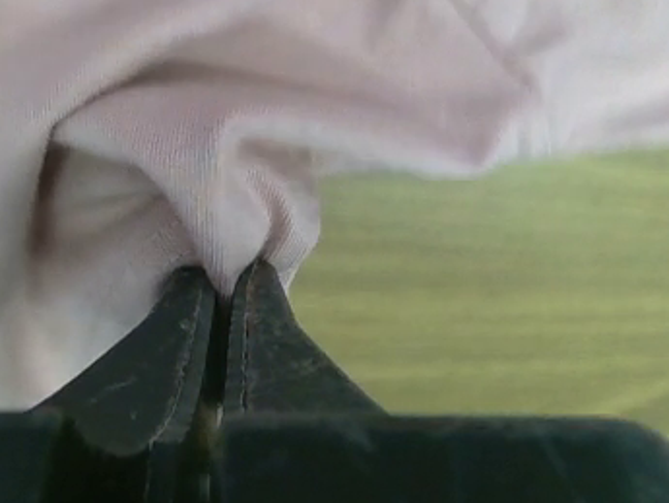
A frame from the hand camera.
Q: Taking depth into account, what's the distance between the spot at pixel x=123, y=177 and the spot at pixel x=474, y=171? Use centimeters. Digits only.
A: 8
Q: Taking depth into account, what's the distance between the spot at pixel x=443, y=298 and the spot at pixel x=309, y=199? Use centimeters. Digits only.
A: 6
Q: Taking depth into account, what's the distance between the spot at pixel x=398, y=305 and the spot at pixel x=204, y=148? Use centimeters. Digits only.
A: 9
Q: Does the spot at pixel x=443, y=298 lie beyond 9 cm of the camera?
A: Yes.
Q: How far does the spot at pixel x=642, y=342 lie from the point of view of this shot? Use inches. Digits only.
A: 10
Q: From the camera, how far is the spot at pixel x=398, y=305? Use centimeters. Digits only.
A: 21
